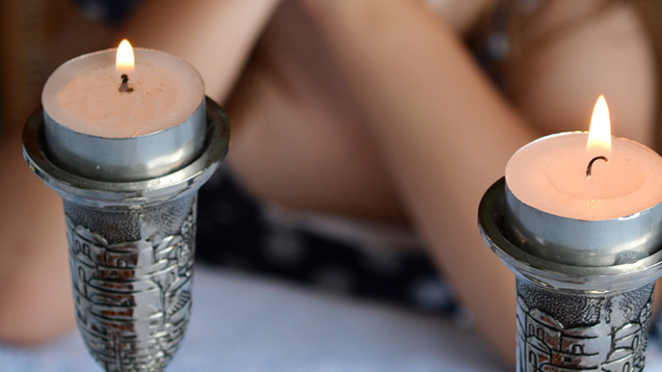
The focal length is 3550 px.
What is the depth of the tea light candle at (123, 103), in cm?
83.7
